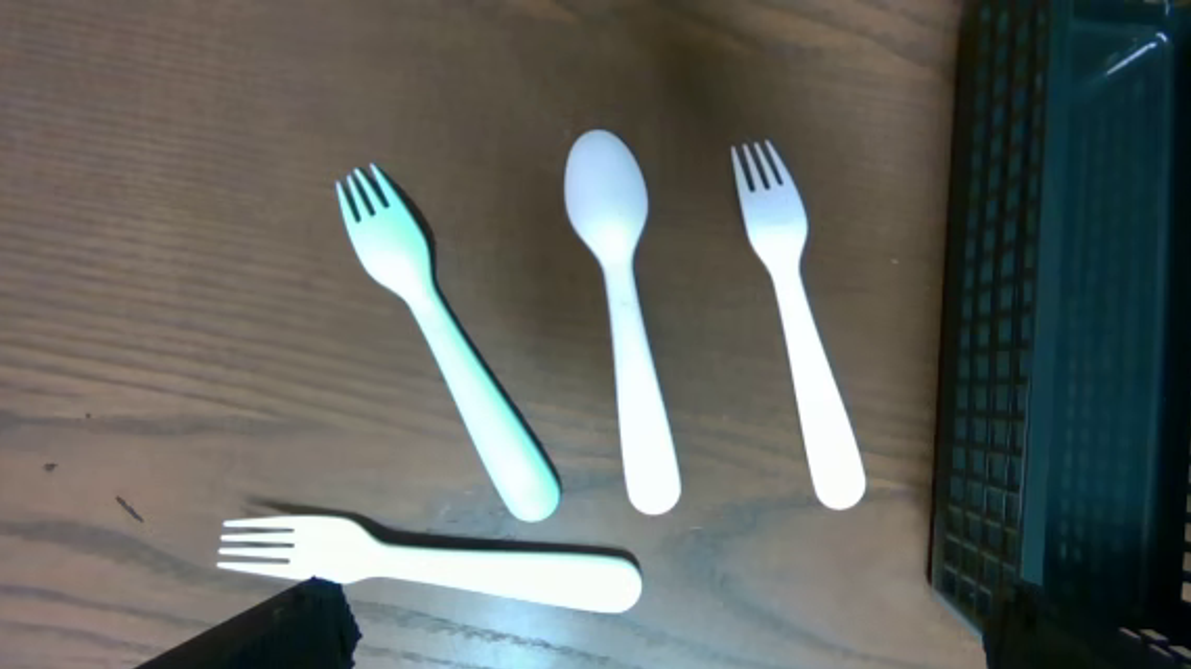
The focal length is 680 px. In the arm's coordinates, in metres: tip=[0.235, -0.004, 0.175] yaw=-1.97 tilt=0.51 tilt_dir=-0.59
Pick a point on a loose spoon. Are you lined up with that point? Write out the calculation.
Loose spoon: at (621, 314)
Where the gripper would land: (609, 481)
Error right in the picture ~ 0.004 m
Error up in the picture ~ 0.069 m
Picture right, in the arm's axes = (cos(yaw), sin(yaw)) = (cos(-1.97), sin(-1.97)) = (-0.389, -0.921)
Picture up, in the arm's axes = (-sin(yaw), cos(yaw)) = (0.921, -0.389)
Move = error right * picture right + error up * picture up = 0.004 * (-0.389, -0.921) + 0.069 * (0.921, -0.389) = (0.062, -0.031) m
Goal = tip + move = (0.235, -0.004) + (0.062, -0.031) = (0.297, -0.035) m
Distance to move = sqrt(0.062**2 + (-0.031)**2) = 0.069 m
Lined up (within 0.02 m)? 0.069 >= 0.02, so no
